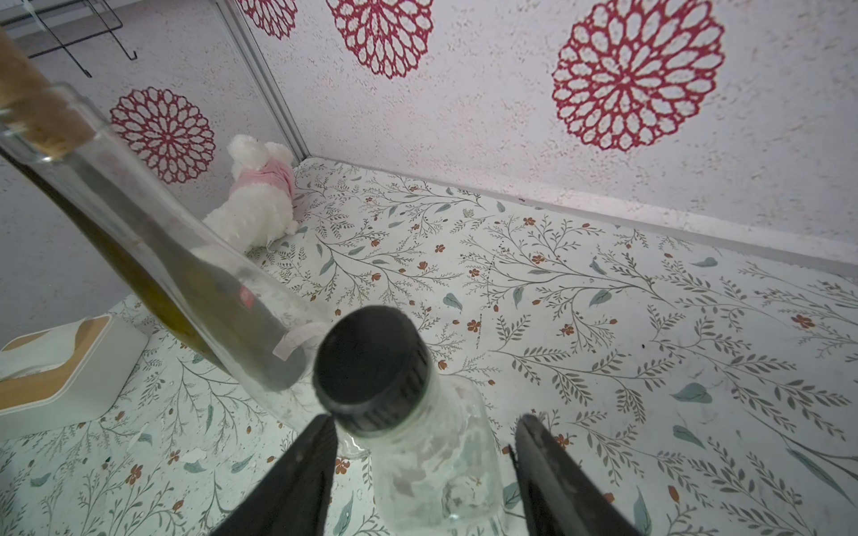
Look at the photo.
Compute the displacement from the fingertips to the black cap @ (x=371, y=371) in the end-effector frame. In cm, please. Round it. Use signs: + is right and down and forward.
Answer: [-1, -3, -1]
